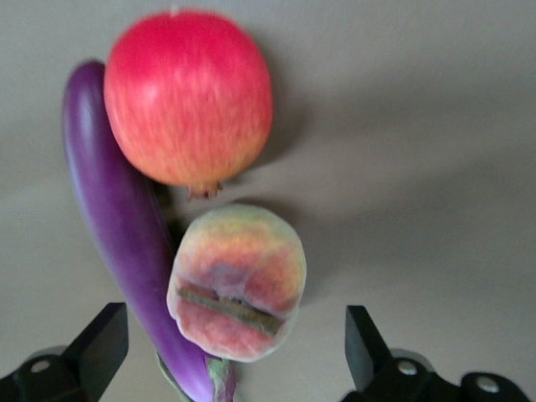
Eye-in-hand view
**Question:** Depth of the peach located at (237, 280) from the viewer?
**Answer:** about 6.7 in

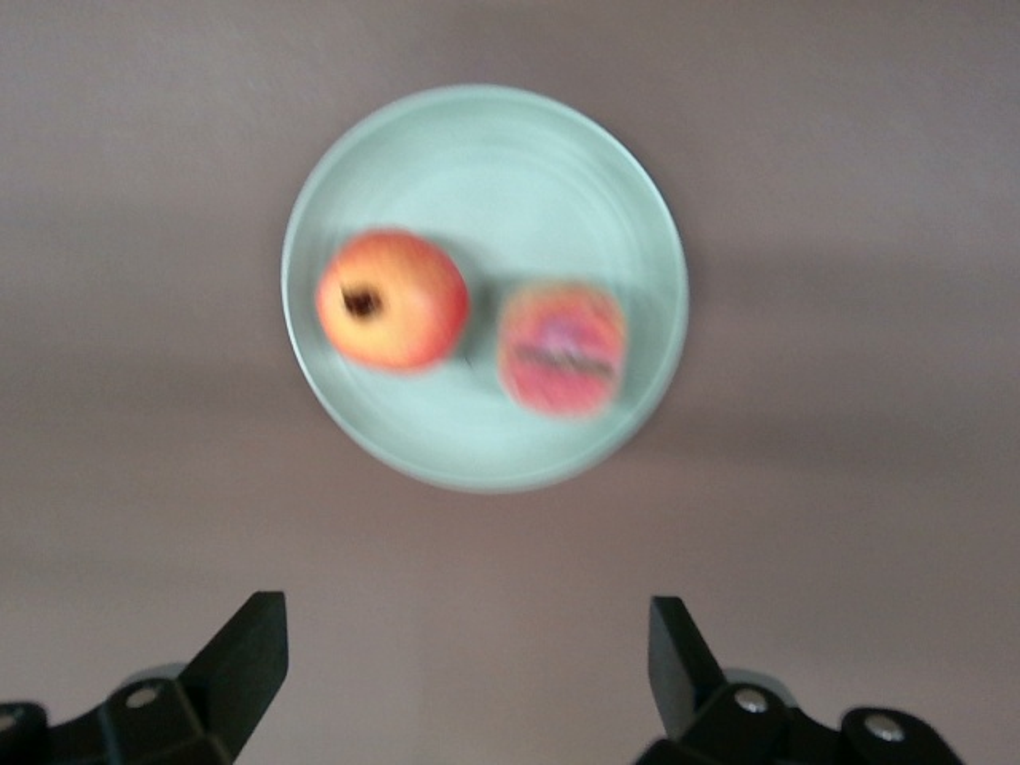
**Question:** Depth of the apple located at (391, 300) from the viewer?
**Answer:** about 11.7 in

